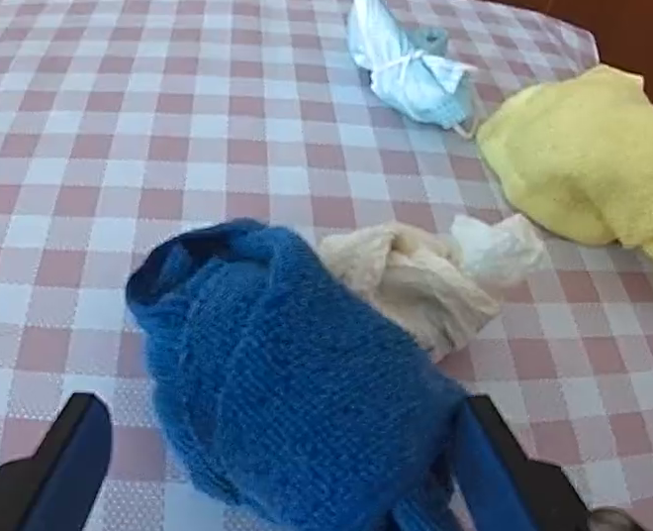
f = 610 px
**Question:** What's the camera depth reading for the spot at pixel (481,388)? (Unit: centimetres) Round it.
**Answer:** Roughly 17cm.

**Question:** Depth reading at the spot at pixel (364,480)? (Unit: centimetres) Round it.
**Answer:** Its depth is about 10cm.

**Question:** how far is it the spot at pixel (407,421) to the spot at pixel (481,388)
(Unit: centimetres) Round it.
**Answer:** Estimated: 7cm.

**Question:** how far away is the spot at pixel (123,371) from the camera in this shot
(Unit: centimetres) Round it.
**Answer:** 16cm.

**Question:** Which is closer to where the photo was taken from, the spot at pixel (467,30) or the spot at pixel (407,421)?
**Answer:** I'd say the spot at pixel (407,421).

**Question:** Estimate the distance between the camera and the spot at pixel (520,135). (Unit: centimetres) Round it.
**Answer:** It's 22cm away.

